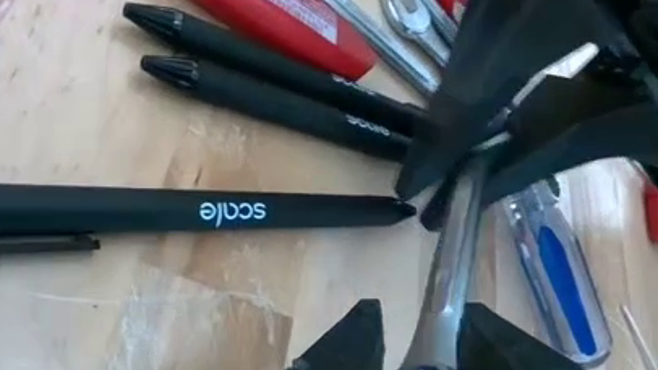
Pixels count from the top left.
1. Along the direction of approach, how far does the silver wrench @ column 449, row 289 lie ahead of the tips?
1.5 cm
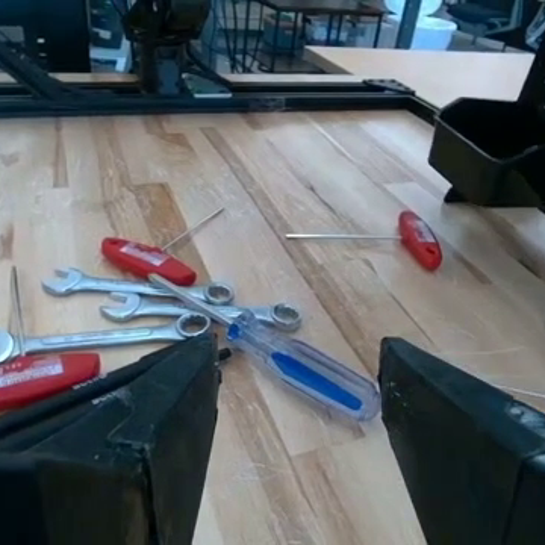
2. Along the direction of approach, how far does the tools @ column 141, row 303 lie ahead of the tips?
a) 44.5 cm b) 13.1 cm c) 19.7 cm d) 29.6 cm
c
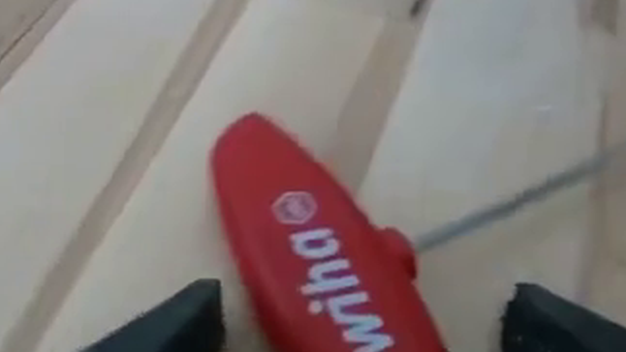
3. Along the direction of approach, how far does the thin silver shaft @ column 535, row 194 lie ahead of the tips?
0.5 cm
